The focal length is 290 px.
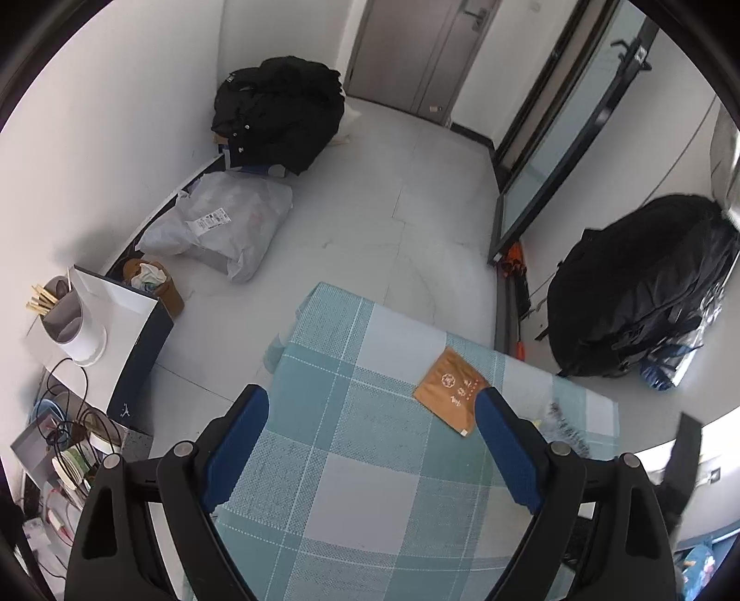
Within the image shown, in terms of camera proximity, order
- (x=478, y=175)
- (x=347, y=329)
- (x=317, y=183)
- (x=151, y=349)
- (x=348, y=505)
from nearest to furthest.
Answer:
(x=348, y=505), (x=347, y=329), (x=151, y=349), (x=317, y=183), (x=478, y=175)

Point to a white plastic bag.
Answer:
(222,227)

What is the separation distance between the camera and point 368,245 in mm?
898

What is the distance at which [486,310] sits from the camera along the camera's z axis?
886 millimetres

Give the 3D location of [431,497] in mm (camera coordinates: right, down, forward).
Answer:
(49, 145, 189)

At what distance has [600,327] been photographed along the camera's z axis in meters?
0.371

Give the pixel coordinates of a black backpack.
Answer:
(643, 287)

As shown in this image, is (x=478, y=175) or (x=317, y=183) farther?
(x=478, y=175)

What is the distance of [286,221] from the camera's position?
2.832ft

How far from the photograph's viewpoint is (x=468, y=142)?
1.725 metres

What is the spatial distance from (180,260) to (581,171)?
129.4 cm

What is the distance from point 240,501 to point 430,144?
1856mm

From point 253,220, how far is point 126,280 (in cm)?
38.3

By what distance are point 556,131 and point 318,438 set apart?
1333mm

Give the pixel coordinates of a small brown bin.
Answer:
(153, 287)

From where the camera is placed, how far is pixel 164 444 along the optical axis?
0.465 m

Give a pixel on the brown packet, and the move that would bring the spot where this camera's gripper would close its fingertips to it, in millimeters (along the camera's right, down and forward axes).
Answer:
(451, 393), offset (71, 33, 101)

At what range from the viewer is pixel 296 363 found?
0.715 ft

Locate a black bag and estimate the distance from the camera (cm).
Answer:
[278, 116], 62.1 cm

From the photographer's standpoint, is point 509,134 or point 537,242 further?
point 509,134

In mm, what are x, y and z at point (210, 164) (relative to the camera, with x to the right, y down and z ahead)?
(-580, -550, 818)

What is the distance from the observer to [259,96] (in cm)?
59.1
